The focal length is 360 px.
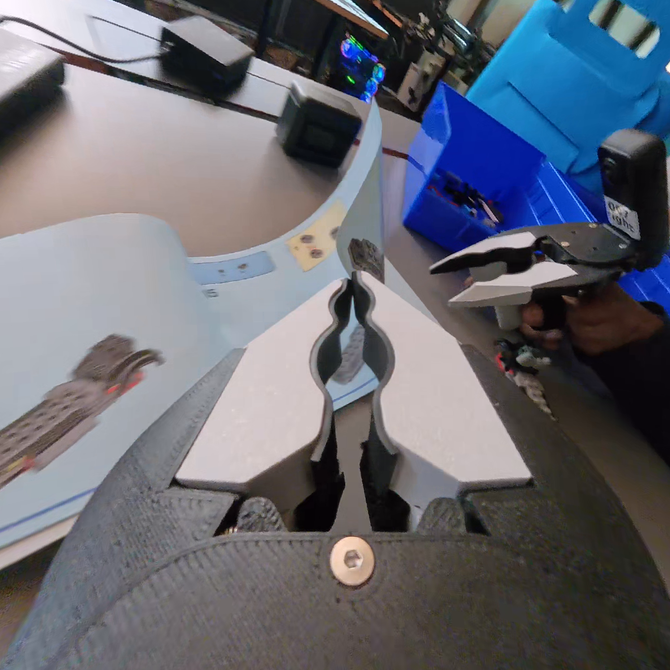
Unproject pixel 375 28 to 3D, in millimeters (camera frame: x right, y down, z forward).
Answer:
(225, -1648, 1840)

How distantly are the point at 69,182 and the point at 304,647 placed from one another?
0.889ft

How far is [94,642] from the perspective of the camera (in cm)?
4.7

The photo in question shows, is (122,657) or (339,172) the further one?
(339,172)

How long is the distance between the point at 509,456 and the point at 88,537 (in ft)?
0.238

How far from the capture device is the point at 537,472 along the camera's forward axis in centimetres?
6.5

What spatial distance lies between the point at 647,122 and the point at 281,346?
0.697 meters

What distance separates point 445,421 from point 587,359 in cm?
37.8

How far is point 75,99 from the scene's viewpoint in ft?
0.887

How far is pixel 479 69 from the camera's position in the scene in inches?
131.35

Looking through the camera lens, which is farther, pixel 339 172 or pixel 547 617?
pixel 339 172

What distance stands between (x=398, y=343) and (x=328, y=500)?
0.386ft

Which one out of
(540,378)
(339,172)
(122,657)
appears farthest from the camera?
(339,172)

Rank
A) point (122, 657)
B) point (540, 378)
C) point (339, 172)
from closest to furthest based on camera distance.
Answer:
point (122, 657), point (540, 378), point (339, 172)

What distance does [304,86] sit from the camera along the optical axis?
0.347 meters

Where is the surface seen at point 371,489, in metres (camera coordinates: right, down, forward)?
(0.021, 0.081, 0.195)

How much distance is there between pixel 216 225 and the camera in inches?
10.29

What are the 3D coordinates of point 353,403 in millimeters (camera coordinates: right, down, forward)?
(13, 41, 224)

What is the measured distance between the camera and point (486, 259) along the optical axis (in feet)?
1.086

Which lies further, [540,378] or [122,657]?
[540,378]

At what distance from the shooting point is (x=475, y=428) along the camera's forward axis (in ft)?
0.242

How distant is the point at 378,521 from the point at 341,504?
0.070 ft

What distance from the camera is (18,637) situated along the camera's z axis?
11.4 centimetres
